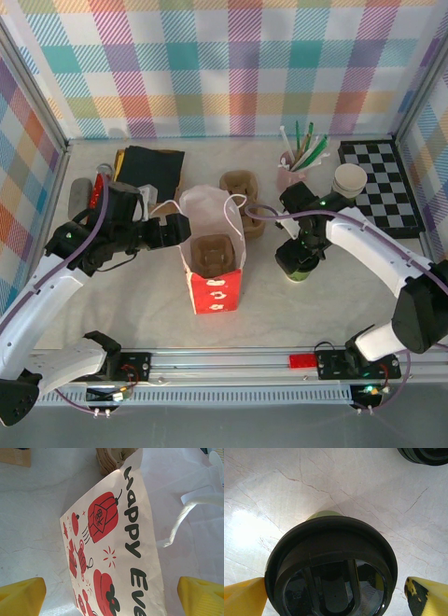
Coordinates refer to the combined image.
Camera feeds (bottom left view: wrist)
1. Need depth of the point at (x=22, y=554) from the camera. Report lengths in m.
Roughly 0.270 m from the viewpoint.
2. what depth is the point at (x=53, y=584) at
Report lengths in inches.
Depth: 11.5 in.
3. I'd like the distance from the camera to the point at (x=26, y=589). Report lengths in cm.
The point at (x=26, y=589) sits about 7.3 cm away.
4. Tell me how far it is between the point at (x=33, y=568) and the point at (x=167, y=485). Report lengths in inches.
Estimated: 11.2 in.
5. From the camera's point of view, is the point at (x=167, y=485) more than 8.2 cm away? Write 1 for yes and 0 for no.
1
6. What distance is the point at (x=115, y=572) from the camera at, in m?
I'd estimate 0.125 m.
